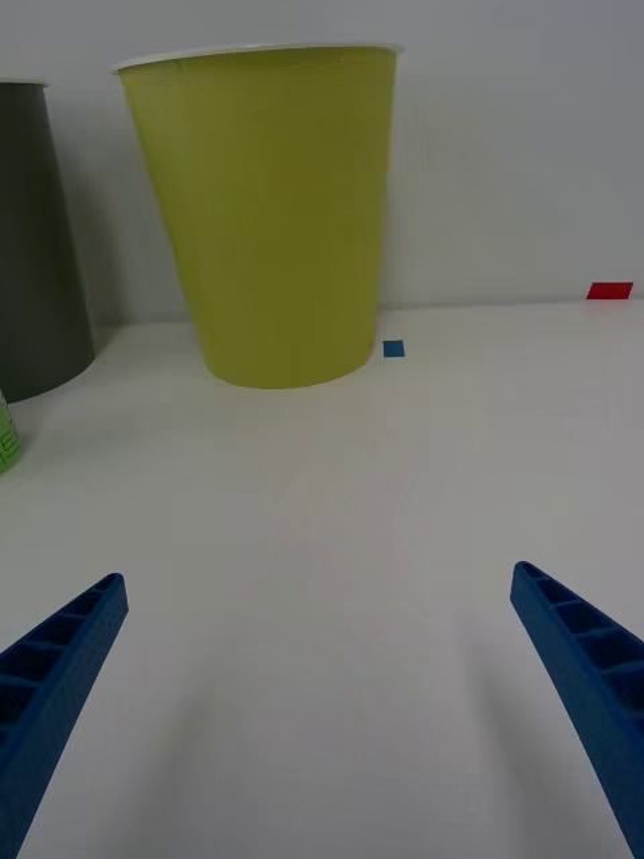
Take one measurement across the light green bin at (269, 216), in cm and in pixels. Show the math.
Real span ≈ 23.1 cm
Opposite edges: (256, 46), (264, 389)
Span in pixels = √((264 - 256)² + (389 - 46)²) = 343 px
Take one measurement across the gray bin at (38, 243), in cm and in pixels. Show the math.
Real span ≈ 22.2 cm
Opposite edges: (47, 114), (47, 391)
Span in pixels = 391 - 114 = 277 px
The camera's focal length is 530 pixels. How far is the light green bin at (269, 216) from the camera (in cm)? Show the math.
Distance = focal length · real span / span in pixels = 530 · 23.1 / 343 = 35.7 cm
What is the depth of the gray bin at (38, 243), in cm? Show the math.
Distance = focal length · real span / span in pixels = 530 · 22.2 / 277 = 42.5 cm
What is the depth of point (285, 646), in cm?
22.9
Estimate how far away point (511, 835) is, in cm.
16.5
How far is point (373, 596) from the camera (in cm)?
24.9
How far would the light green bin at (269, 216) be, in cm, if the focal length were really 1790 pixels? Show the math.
Distance = focal length · real span / span in pixels = 1790 · 23.1 / 343 = 120.6 cm
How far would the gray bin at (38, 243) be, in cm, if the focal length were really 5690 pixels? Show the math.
Distance = focal length · real span / span in pixels = 5690 · 22.2 / 277 = 456.0 cm
